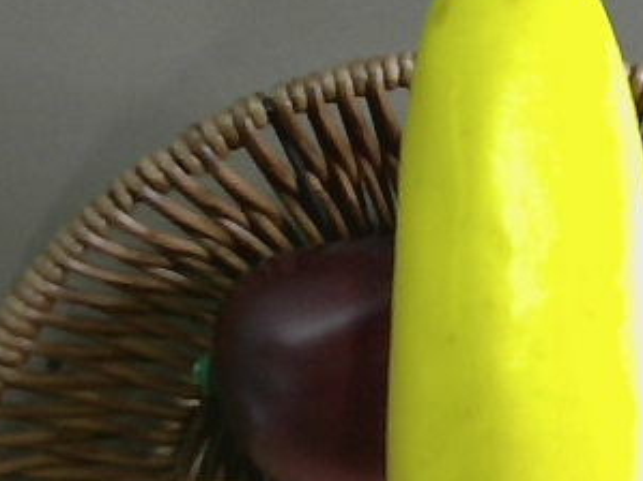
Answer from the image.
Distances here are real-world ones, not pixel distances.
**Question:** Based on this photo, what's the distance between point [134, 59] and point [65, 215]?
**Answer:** 4.1 centimetres

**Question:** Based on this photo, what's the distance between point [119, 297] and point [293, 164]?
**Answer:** 4.6 centimetres

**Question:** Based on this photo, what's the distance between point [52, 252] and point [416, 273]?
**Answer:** 10.0 centimetres

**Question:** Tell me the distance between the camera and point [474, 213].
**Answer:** 11.8 centimetres

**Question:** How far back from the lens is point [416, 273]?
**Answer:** 12.2 centimetres

